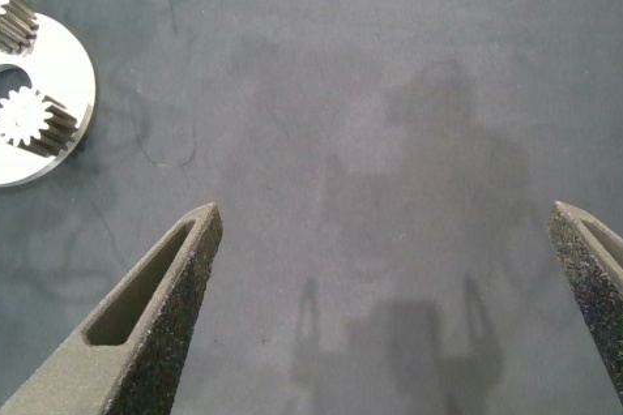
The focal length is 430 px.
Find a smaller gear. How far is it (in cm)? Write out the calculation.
Position in the image: (35, 123)
Opposite edges: (20, 148), (49, 97)
Apparent size = sqrt((49 - 20)^2 + (148 - 97)^2) = 59 px
Physical size ≈ 4.0 cm
Depth = focal length * physical size / apparent size = 430 * 4.0 / 59 = 29.2 cm
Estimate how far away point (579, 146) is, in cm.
28.4
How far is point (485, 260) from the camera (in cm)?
27.9
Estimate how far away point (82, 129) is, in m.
0.316
